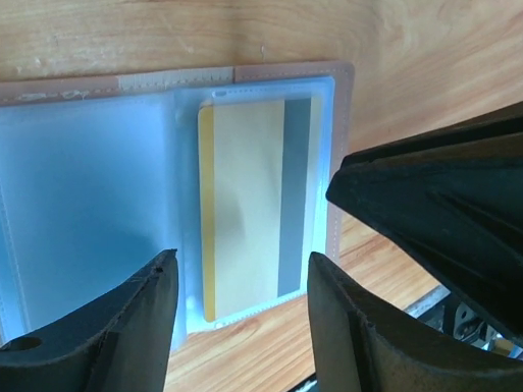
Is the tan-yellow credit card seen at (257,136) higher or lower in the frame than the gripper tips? higher
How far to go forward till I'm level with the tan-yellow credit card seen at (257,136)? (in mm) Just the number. 42
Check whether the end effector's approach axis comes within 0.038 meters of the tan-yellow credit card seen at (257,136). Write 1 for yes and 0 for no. 1
